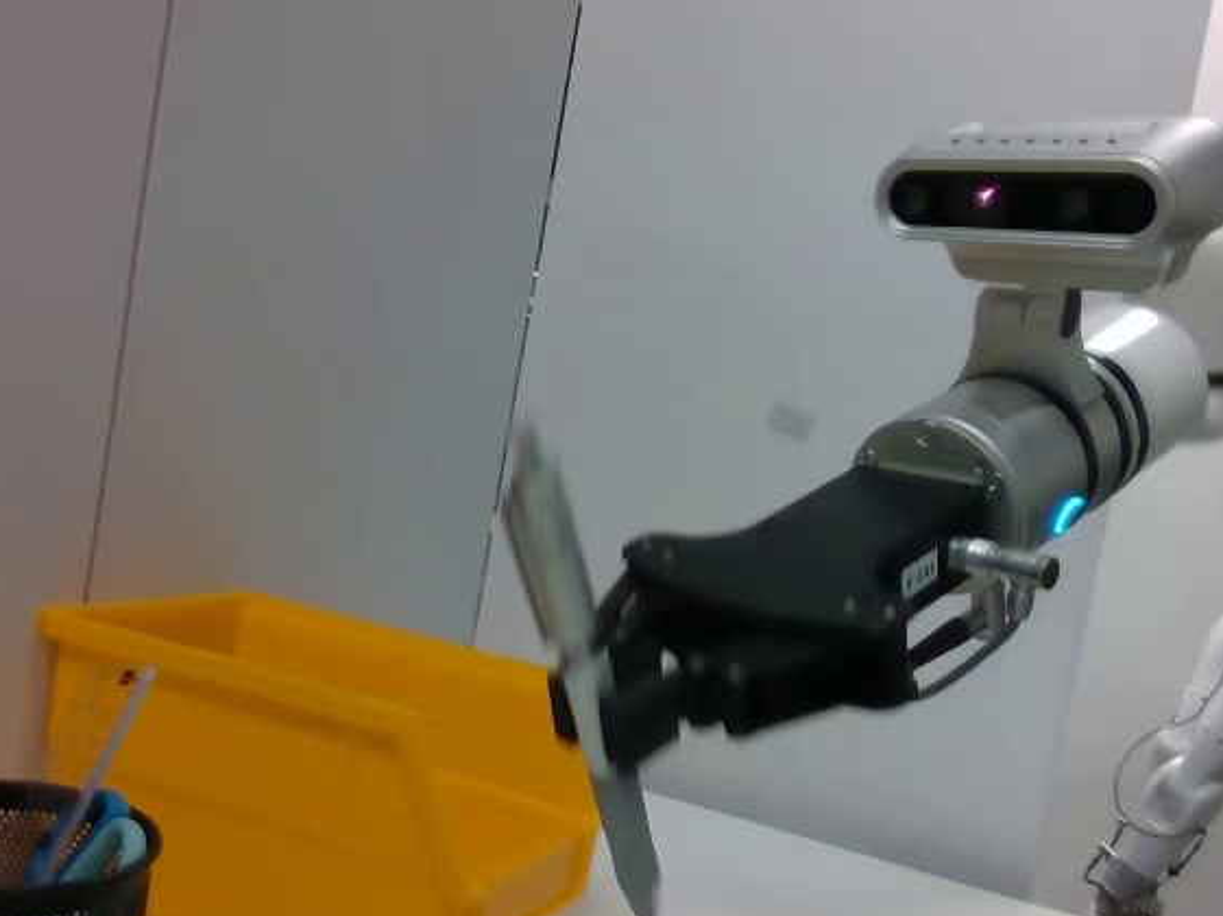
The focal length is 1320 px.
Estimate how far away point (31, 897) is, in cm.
31.8
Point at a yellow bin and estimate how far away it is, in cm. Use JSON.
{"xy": [360, 790], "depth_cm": 49.8}
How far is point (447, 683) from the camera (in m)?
0.622
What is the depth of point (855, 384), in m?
0.865
